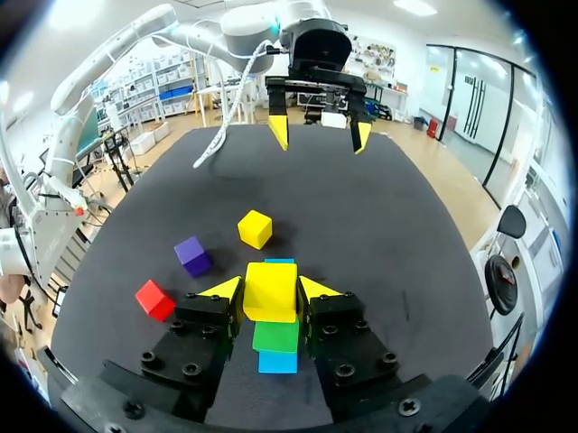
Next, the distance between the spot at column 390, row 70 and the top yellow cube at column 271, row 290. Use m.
Approximately 4.943 meters
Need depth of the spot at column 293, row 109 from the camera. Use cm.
Approximately 345.2 centimeters
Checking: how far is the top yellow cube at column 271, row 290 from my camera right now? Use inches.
Approximately 3.8 inches
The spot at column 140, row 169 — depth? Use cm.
Approximately 195.5 centimeters
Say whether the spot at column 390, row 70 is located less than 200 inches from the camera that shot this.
Yes
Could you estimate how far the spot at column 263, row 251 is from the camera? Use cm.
Approximately 23.0 centimeters
